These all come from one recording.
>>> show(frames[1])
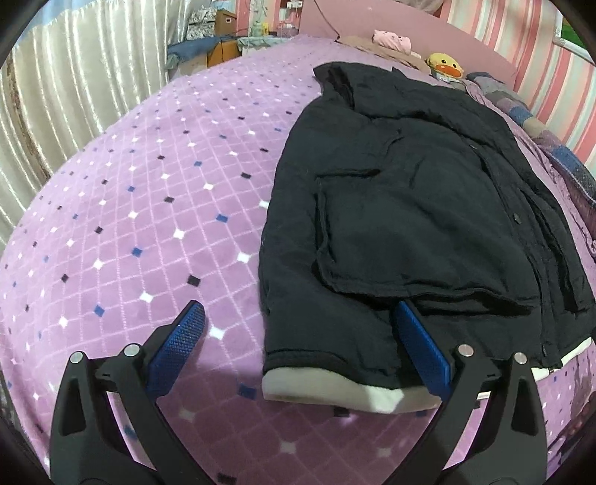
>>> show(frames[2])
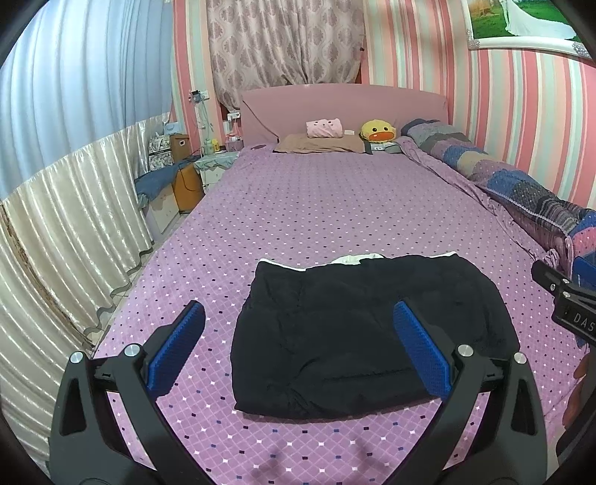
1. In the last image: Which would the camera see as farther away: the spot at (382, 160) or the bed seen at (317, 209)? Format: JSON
{"estimate": "spot at (382, 160)"}
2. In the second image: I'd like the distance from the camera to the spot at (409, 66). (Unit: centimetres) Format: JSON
{"estimate_cm": 152.4}
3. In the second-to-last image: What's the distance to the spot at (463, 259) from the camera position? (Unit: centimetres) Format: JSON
{"estimate_cm": 10.5}
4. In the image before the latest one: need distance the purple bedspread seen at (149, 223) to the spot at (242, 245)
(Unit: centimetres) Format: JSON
{"estimate_cm": 8.0}
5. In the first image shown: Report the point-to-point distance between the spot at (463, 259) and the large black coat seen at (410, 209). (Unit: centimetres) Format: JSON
{"estimate_cm": 4.4}
